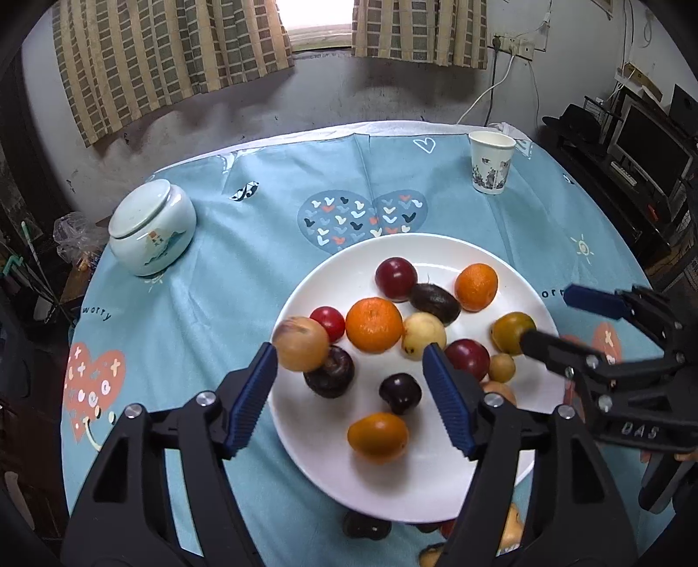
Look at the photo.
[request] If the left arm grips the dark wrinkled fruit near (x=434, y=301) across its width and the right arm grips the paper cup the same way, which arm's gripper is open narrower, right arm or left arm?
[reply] left arm
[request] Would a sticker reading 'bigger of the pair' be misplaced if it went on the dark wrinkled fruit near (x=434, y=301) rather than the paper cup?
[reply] yes
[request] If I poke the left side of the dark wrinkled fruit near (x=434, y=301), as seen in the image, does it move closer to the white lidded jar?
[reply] no
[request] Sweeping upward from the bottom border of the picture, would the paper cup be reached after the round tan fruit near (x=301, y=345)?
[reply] yes
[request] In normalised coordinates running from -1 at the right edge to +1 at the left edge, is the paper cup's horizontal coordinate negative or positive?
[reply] negative
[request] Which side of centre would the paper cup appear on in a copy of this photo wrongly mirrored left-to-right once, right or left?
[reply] left
